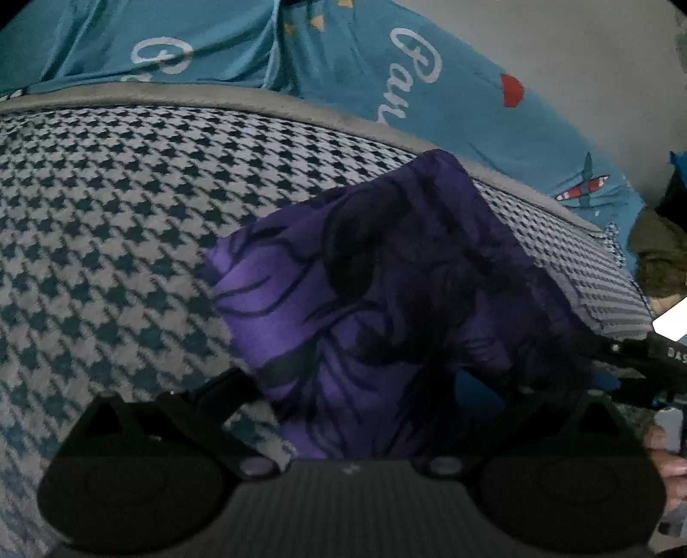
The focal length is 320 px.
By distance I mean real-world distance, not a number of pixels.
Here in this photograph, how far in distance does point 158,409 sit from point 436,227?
0.538 feet

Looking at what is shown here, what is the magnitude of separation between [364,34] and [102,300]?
36.1 cm

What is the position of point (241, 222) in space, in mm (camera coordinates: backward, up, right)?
(-197, 48, -72)

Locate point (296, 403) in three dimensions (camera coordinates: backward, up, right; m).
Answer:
(-0.113, -0.039, -0.020)

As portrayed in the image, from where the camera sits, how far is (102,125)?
194 millimetres

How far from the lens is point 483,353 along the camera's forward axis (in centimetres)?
14.6

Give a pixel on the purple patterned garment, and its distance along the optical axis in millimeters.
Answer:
[386,279], 130 millimeters

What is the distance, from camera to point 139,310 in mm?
141

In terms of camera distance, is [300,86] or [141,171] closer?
[141,171]

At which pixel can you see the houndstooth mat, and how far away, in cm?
[107, 214], 15.8 cm

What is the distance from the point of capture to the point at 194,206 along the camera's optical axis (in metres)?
0.189

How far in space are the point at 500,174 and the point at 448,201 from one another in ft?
1.026

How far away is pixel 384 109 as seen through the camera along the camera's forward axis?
0.343 metres

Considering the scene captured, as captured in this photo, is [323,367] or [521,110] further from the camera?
[521,110]

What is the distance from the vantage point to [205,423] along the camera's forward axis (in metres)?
0.077

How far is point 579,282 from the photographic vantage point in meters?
0.378

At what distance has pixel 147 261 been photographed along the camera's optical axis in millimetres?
157

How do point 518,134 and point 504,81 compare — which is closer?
point 504,81

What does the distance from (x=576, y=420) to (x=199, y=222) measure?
0.213 m
